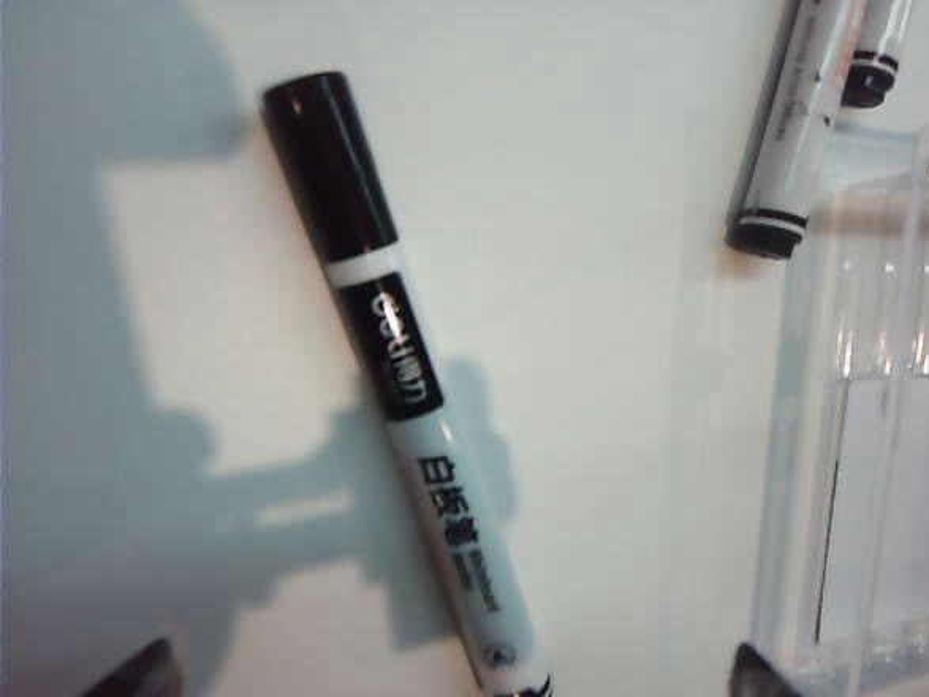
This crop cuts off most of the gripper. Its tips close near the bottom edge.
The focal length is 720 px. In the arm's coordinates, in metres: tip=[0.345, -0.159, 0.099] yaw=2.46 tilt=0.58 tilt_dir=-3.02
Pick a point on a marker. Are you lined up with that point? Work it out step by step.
Marker: at (310, 118)
Going straight down, the gripper lands at: (349, 526)
Offset right in the image: about -0.010 m
Offset up in the image: about 0.081 m
Image right, in the arm's axes = (cos(yaw), sin(yaw)) = (cos(2.46), sin(2.46)) = (-0.777, 0.630)
Image up, in the arm's axes = (-sin(yaw), cos(yaw)) = (-0.630, -0.777)
Move = offset right * image right + offset up * image up = -0.010 * (-0.777, 0.630) + 0.081 * (-0.630, -0.777) = (-0.043, -0.069) m
Target = tip + move = (0.345, -0.159) + (-0.043, -0.069) = (0.302, -0.228) m
Distance to move = sqrt((-0.043)^2 + (-0.069)^2) = 0.081 m
Lined up (within 0.02 m)? 0.081 >= 0.02, so no
